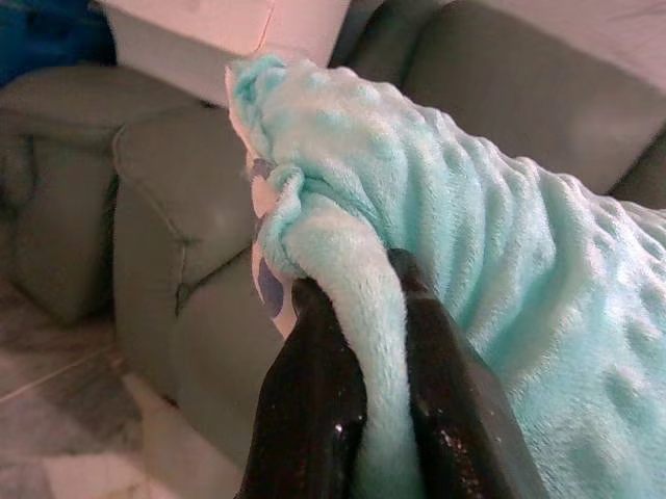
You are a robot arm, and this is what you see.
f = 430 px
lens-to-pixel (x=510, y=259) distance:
0.105 meters
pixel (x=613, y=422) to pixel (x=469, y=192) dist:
0.060 meters
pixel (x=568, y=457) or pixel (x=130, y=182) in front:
pixel (x=568, y=457)
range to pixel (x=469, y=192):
0.111 meters
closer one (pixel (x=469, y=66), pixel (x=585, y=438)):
pixel (x=585, y=438)
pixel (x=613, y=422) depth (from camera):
0.085 meters
